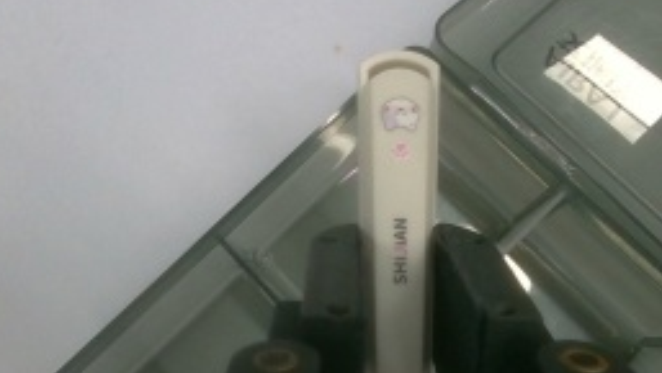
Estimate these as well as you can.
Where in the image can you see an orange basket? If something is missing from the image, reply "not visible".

not visible

What distance is the point at 163,189 from the camera at? In centimetres, please.

It's about 17.4 cm away.

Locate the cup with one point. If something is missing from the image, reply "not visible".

not visible

How far into the scene is the point at 598,109, counting from the camera? In centimetres, please.

Its depth is about 16.8 cm.

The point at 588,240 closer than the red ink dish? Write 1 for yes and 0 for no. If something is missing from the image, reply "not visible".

not visible

If you measured straight from the slim white nail clipper near 397,232 to the point at 408,109 with a ruler, what would you get? In centimetres, please. If something is missing from the image, reply "not visible".

That's roughly 1.9 cm.

